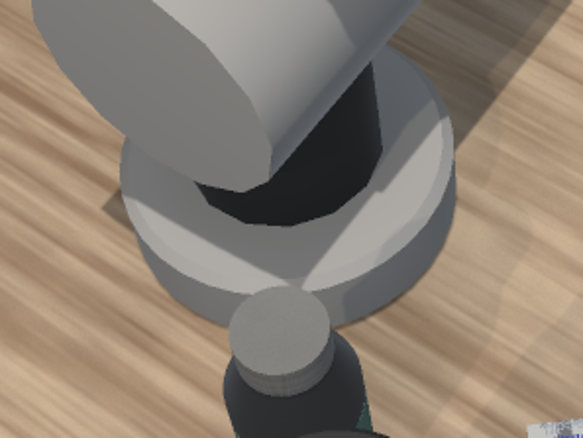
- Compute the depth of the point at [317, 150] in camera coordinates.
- 21.5 inches
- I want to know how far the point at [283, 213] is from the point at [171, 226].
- 1.7 inches
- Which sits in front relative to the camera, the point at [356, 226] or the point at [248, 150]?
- the point at [248, 150]
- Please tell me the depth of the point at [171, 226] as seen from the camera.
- 23.0 inches
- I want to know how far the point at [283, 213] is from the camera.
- 22.5 inches
